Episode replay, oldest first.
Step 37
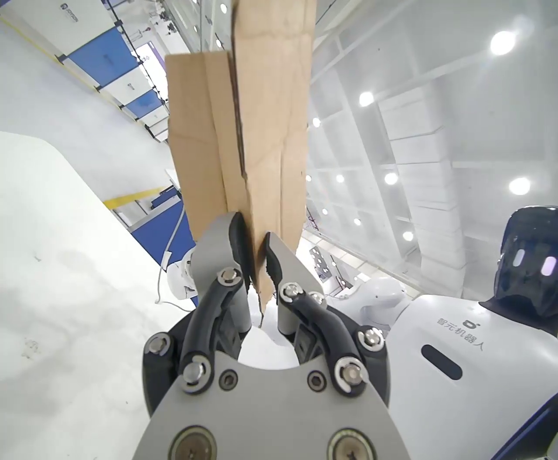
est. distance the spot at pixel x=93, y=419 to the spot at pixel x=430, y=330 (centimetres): 51.7
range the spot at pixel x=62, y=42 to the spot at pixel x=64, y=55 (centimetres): 23.4
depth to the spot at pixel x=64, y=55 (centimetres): 262.2
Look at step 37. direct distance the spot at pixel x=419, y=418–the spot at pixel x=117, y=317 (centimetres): 52.3
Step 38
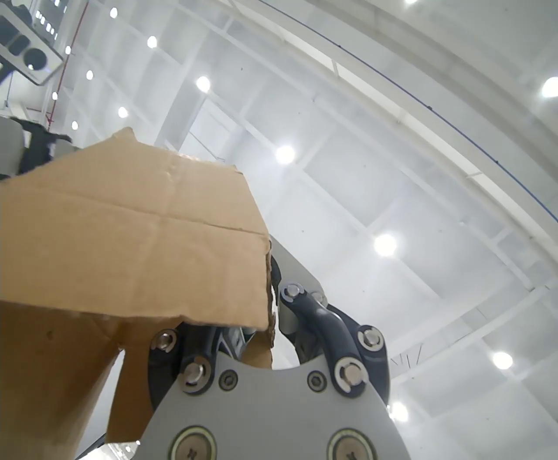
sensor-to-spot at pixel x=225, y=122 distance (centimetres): 573.7
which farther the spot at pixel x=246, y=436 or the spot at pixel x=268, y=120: spot at pixel x=268, y=120
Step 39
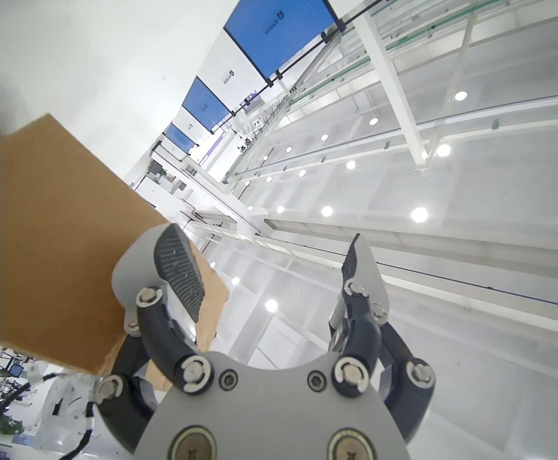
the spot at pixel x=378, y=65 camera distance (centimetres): 254.1
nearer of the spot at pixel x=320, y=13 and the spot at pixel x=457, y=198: spot at pixel x=320, y=13
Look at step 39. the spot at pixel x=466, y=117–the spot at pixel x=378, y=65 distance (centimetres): 162.3
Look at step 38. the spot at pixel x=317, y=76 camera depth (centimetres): 465.8
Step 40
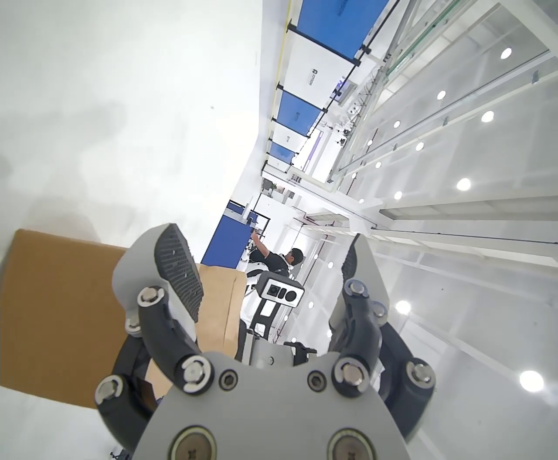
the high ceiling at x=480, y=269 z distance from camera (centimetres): 442.9
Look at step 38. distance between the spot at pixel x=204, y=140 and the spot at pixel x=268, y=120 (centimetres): 198.5
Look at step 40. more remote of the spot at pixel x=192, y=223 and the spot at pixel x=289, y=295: spot at pixel x=192, y=223
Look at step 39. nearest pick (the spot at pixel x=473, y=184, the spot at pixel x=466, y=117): spot at pixel x=466, y=117
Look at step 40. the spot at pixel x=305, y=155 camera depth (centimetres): 703.8
